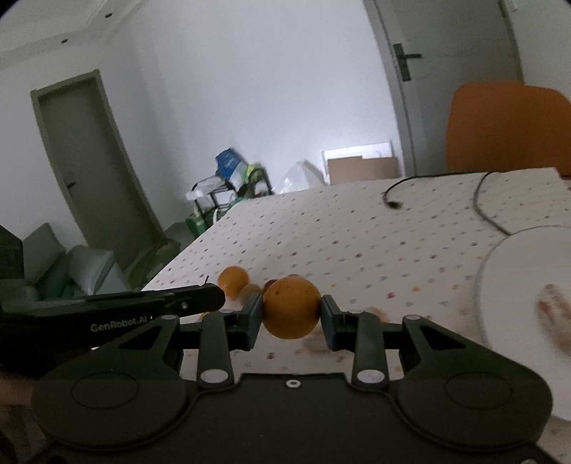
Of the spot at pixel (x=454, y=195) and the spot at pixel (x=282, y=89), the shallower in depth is the spot at pixel (x=454, y=195).
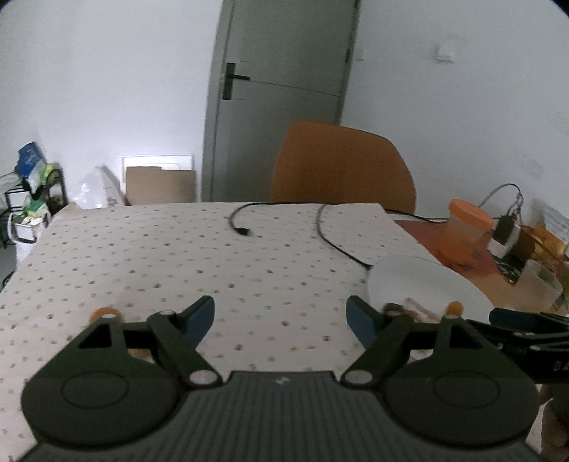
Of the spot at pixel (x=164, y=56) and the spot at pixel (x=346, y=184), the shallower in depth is the spot at pixel (x=346, y=184).
